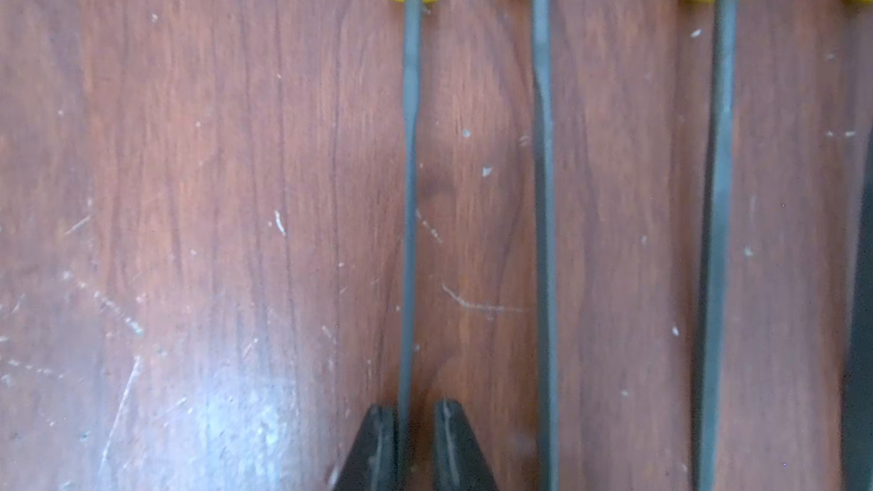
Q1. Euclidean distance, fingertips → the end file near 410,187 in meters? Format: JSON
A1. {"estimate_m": 0.052}

